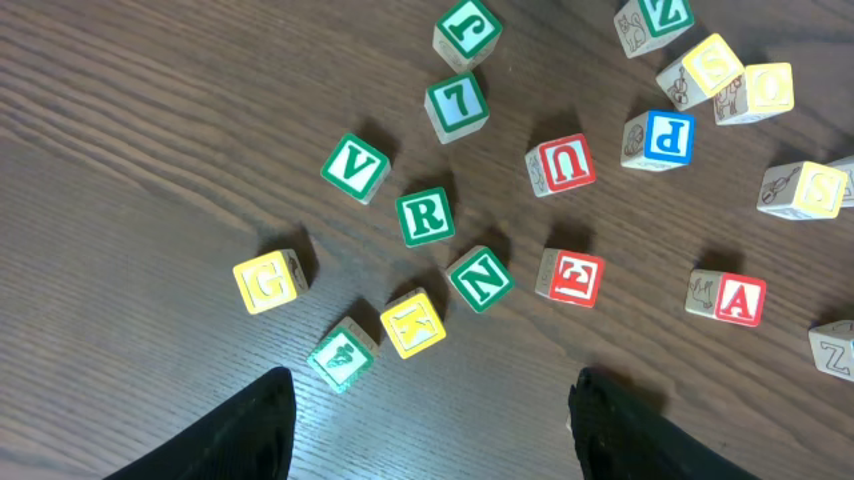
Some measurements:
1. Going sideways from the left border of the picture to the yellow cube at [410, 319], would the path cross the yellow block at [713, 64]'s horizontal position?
No.
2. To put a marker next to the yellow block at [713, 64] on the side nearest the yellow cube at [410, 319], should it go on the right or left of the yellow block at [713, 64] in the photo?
Left.
